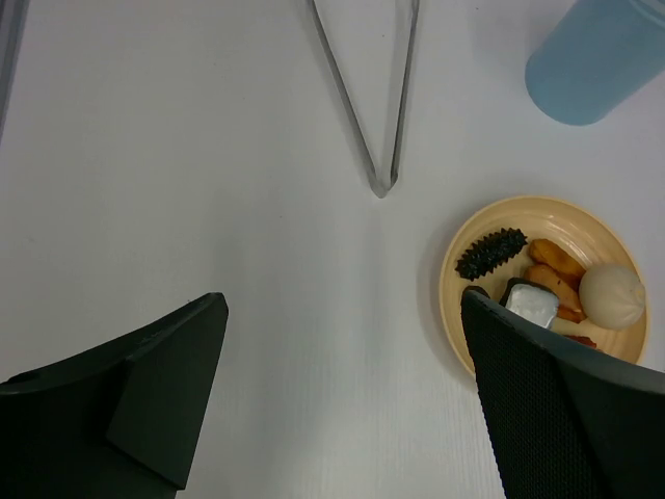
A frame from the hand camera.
pixel [248, 365] observed depth:
14.1 inches
pixel [513, 378] compared to pixel [302, 278], nearer:
pixel [513, 378]
pixel [408, 469] observed depth:
13.7 inches
pixel [504, 66] distance from viewpoint:
17.8 inches
pixel [90, 130] camera depth:
15.7 inches
